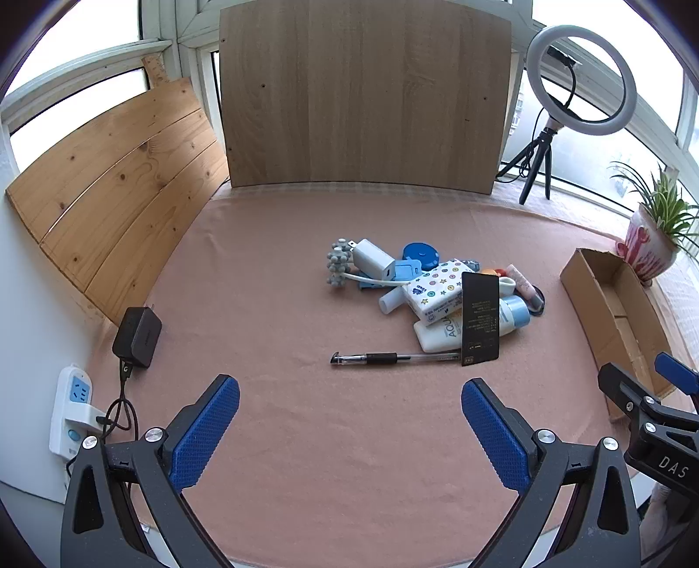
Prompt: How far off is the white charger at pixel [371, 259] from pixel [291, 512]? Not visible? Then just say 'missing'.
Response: Around 0.264 metres

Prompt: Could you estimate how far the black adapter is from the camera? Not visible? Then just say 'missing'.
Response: Around 0.230 metres

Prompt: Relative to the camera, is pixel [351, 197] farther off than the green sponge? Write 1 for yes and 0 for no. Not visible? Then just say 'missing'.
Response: missing

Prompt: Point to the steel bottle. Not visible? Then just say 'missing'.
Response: missing

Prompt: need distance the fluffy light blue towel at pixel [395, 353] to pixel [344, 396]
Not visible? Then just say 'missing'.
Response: missing

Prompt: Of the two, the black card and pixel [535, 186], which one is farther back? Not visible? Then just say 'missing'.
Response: Pixel [535, 186]

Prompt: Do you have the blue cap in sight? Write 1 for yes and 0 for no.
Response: 1

